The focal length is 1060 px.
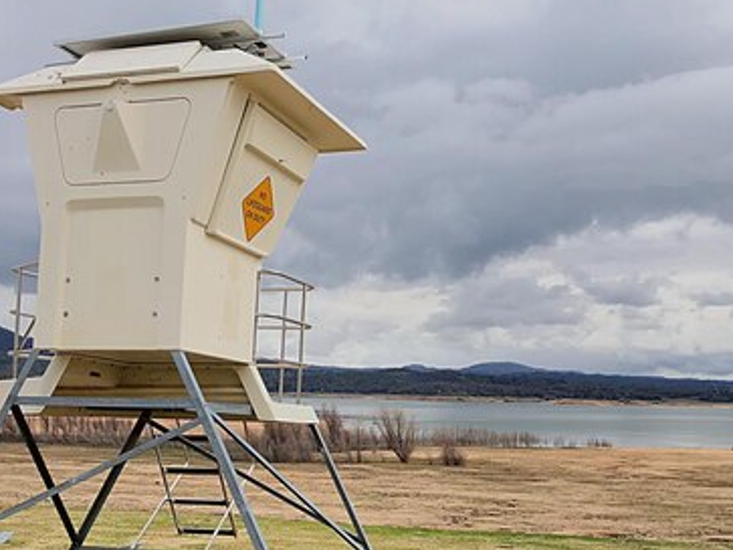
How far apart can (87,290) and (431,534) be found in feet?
22.2

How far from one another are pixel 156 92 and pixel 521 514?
12.2 meters

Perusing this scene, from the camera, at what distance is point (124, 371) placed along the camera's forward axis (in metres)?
9.81

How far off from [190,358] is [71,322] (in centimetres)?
100

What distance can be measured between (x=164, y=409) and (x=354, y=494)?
12378mm

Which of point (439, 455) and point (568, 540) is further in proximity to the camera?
point (439, 455)

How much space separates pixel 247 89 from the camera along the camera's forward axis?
8.48 metres

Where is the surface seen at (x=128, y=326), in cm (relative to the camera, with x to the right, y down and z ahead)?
(-189, 41, 846)

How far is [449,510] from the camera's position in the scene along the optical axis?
18.6 m

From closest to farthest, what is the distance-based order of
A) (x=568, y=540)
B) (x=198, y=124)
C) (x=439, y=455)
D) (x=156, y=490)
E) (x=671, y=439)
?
(x=198, y=124), (x=568, y=540), (x=156, y=490), (x=439, y=455), (x=671, y=439)

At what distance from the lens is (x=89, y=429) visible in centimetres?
3410

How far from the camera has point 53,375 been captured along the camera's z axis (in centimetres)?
890

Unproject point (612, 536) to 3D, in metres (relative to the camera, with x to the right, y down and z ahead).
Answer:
(3.50, 3.71, 14.72)

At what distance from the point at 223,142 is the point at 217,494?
1357cm

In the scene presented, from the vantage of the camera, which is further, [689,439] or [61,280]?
[689,439]

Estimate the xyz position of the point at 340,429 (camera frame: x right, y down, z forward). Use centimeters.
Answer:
(-82, 479, 3267)

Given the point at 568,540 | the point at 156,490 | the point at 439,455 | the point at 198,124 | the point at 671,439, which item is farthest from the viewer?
the point at 671,439

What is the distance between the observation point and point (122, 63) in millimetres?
8813

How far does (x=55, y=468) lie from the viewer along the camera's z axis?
83.3 ft

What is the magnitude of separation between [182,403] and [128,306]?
2.93 ft

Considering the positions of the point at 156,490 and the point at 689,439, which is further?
the point at 689,439

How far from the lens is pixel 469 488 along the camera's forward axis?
23.4 m

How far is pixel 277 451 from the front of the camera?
1152 inches
